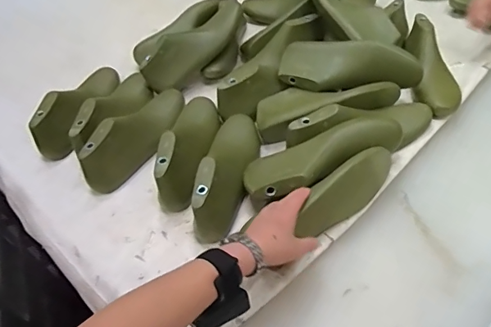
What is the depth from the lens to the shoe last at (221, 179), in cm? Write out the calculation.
Edge pixels: (245, 115), (199, 242)
True span across the line of sight ≈ 22.1 cm
Span in the image = sqrt((245 - 199)^2 + (242 - 115)^2) = 135 px
Focal length ≈ 420 px
Depth = focal length * true span / span in the image = 420 * 22.1 / 135 = 68.8 cm
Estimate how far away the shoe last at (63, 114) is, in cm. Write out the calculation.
Edge pixels: (110, 67), (45, 158)
True span across the line of sight ≈ 22.0 cm
Span in the image = sqrt((110 - 45)^2 + (158 - 67)^2) = 112 px
Depth = focal length * true span / span in the image = 420 * 22.0 / 112 = 82.5 cm
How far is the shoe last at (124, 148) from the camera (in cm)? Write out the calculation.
Edge pixels: (178, 90), (86, 183)
True span across the line of sight ≈ 23.7 cm
Span in the image = sqrt((178 - 86)^2 + (183 - 90)^2) = 131 px
Depth = focal length * true span / span in the image = 420 * 23.7 / 131 = 76.0 cm
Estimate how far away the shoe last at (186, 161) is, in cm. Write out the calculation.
Edge pixels: (206, 97), (163, 210)
True span across the line of sight ≈ 21.0 cm
Span in the image = sqrt((206 - 163)^2 + (210 - 97)^2) = 121 px
Depth = focal length * true span / span in the image = 420 * 21.0 / 121 = 72.9 cm
